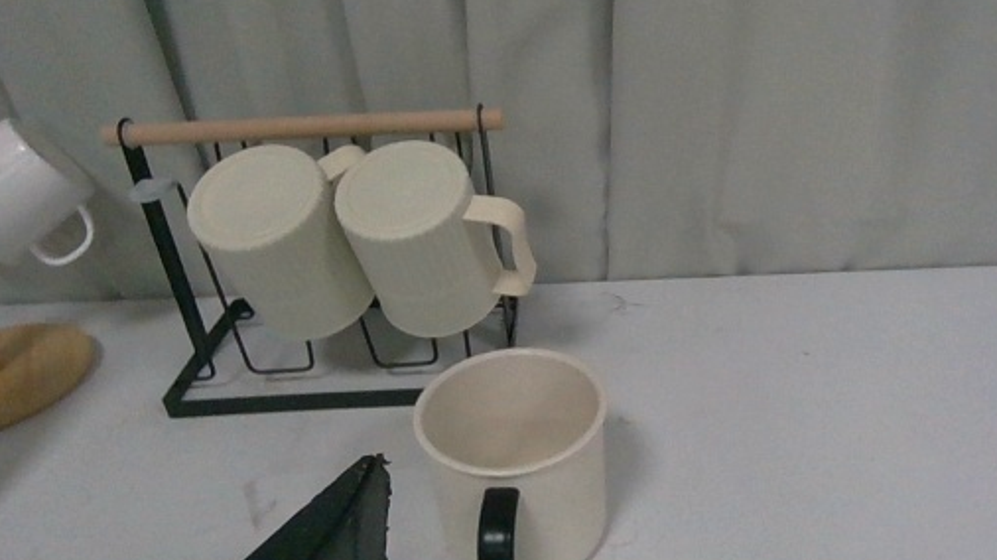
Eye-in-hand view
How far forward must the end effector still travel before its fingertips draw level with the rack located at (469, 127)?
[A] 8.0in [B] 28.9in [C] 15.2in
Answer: C
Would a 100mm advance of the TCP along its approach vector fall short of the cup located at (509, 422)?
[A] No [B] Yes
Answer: B
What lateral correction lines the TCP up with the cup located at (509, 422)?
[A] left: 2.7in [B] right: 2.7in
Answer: A
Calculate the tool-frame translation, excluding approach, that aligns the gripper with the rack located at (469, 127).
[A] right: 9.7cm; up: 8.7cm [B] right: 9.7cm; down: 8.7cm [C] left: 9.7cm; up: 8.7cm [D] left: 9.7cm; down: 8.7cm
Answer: D
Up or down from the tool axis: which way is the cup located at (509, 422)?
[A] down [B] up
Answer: A
